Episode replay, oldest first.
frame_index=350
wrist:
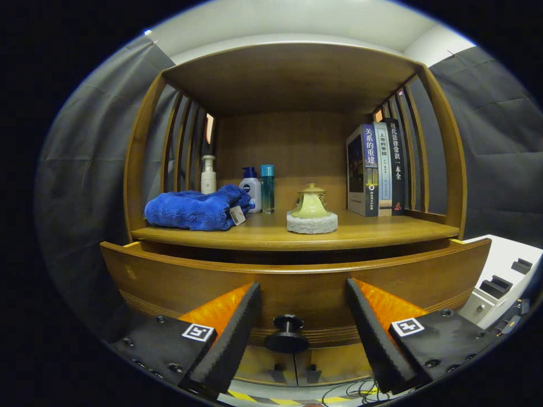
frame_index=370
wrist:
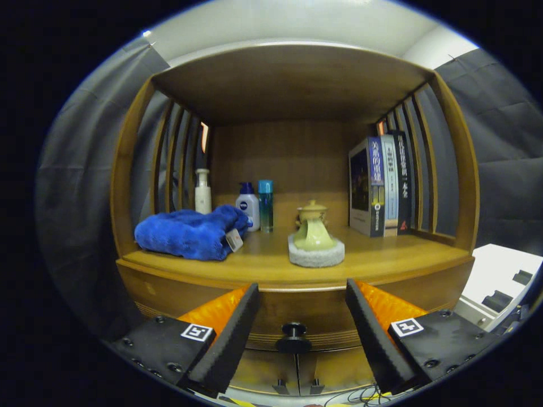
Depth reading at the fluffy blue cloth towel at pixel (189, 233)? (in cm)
Approximately 24.0 centimetres.
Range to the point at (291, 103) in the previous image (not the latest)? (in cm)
Approximately 49.4 centimetres.
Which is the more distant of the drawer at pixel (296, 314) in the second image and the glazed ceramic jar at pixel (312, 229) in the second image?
The glazed ceramic jar.
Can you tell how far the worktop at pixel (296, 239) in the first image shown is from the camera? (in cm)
Approximately 22.6 centimetres.
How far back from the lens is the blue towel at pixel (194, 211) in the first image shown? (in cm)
Approximately 27.0 centimetres.
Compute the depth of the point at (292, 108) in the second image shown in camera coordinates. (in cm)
Approximately 44.4 centimetres.
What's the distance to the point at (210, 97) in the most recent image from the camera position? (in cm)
Approximately 36.3 centimetres.
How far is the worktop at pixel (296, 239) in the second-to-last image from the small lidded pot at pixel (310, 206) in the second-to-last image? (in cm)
Approximately 6.3 centimetres.
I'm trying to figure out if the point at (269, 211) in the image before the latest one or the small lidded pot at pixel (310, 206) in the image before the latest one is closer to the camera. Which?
The small lidded pot at pixel (310, 206) in the image before the latest one.
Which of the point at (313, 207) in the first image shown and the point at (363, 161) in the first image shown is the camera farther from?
The point at (363, 161) in the first image shown.
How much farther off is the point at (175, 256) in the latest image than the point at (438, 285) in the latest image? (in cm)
Approximately 11.2 centimetres.
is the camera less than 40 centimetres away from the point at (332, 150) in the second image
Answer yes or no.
No.
